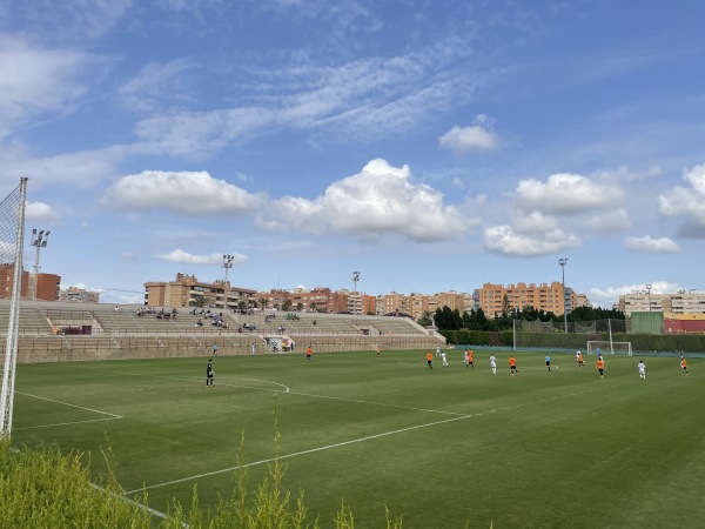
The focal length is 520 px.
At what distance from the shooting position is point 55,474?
8227mm

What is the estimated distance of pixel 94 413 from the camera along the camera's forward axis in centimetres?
2094

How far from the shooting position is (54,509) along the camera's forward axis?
22.3 ft

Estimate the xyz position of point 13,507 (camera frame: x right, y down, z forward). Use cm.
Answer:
(-439, 314, 677)

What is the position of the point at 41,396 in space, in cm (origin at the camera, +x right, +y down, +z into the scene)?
(-1532, 652, 2580)

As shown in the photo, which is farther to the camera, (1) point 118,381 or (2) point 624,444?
(1) point 118,381

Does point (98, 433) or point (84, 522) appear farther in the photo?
point (98, 433)

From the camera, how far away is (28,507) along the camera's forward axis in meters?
7.14

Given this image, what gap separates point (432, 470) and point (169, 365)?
40.0 m

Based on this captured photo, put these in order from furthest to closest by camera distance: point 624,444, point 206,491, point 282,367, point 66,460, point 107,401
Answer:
point 282,367 → point 107,401 → point 624,444 → point 206,491 → point 66,460

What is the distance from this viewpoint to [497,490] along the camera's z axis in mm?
11211

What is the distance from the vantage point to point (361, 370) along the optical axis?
42.5 meters

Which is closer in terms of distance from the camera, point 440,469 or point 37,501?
point 37,501

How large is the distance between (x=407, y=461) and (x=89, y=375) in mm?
30903

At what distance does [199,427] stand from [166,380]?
17.2 m

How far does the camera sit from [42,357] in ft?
168

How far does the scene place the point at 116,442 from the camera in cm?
1561

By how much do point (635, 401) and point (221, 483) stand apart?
21.9m

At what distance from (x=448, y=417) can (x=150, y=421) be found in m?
11.1

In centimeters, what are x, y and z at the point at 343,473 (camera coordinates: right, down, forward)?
(-21, 498, 1249)

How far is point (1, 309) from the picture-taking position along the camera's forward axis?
6353 cm

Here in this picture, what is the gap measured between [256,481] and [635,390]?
25888 millimetres

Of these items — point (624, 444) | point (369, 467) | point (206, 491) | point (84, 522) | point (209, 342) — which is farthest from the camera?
point (209, 342)
